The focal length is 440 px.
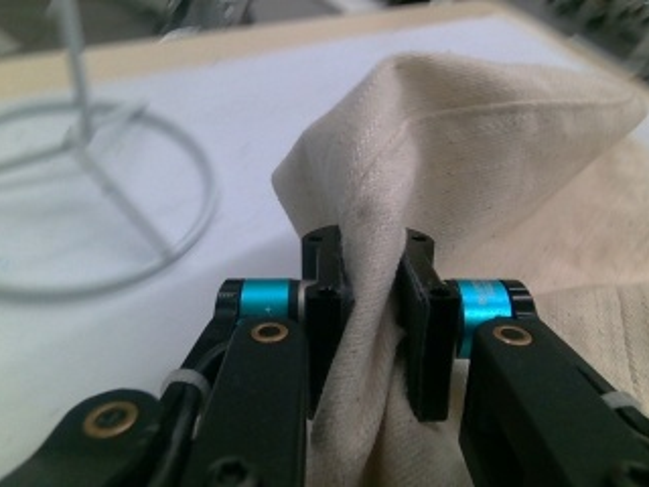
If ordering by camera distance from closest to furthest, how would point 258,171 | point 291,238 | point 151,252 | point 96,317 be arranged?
point 96,317 < point 151,252 < point 291,238 < point 258,171

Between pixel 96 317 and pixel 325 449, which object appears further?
pixel 96 317

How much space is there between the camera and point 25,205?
0.206 metres

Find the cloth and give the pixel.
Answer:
(501, 153)

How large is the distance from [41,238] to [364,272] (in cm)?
17.2

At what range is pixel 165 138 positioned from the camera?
0.257 m

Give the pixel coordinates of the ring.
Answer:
(53, 203)

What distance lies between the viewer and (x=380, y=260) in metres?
0.094

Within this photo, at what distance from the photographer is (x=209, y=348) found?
0.077 m

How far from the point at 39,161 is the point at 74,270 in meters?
0.075

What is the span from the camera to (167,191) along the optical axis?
0.759ft

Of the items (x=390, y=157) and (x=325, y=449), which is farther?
(x=390, y=157)

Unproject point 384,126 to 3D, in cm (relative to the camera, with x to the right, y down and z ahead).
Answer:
(1.6, -3.2, 12.0)

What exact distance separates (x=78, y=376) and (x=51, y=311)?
32 millimetres

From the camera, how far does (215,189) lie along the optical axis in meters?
0.239

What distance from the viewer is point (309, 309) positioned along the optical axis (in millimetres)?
85

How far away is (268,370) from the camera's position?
6.3 cm

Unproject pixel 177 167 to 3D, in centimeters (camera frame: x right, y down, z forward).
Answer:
(-8.2, -4.2, 24.5)
